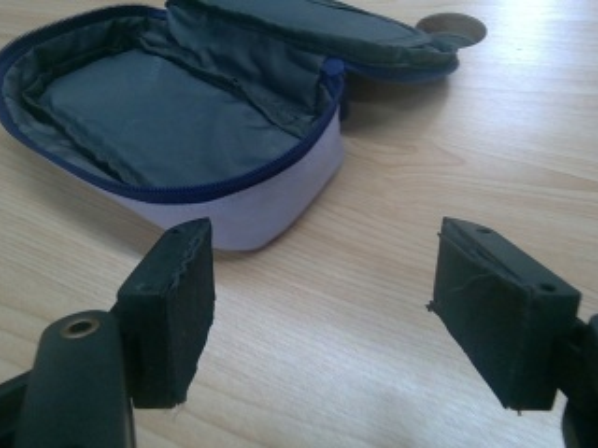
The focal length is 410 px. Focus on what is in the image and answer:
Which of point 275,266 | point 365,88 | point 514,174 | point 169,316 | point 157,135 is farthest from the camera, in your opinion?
point 365,88

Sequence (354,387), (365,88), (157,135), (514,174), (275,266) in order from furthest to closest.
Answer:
1. (365,88)
2. (157,135)
3. (514,174)
4. (275,266)
5. (354,387)

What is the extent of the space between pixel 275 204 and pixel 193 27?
178 millimetres

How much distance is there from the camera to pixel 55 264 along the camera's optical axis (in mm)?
201

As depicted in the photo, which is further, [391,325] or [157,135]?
[157,135]

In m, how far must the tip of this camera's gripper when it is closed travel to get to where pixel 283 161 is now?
0.067

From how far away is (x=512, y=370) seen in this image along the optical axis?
0.073 metres

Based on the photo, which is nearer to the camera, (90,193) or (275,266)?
(275,266)

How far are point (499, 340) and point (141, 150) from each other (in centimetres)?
21.2

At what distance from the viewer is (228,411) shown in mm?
154

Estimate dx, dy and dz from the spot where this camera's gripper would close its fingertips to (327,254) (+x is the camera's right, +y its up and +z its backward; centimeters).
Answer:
(0.7, -0.8, -7.9)

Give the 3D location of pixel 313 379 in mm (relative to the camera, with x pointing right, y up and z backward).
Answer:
(5, -61, -158)

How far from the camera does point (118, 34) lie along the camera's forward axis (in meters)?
0.294

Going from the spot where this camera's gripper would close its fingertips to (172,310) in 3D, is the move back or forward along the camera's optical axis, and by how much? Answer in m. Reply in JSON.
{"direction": "back", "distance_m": 0.044}

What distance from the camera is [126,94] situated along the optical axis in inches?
10.49

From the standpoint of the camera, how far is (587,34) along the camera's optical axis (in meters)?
0.278

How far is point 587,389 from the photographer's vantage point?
0.064m

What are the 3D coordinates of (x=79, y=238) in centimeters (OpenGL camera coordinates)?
(-11.5, -0.7, -20.9)

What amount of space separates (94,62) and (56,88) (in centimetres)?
3.7

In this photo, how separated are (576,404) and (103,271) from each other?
19.1 cm

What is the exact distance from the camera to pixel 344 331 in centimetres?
16.9

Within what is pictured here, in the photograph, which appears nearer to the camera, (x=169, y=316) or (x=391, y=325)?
(x=169, y=316)

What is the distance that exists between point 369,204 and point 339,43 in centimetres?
8.5

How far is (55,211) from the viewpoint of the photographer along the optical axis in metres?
0.222

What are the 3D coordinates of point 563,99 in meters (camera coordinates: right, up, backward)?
(0.156, 0.073, -0.241)

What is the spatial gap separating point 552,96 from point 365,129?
0.375 feet

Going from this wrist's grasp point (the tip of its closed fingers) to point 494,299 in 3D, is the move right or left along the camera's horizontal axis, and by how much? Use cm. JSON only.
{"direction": "right", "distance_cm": 3.0}
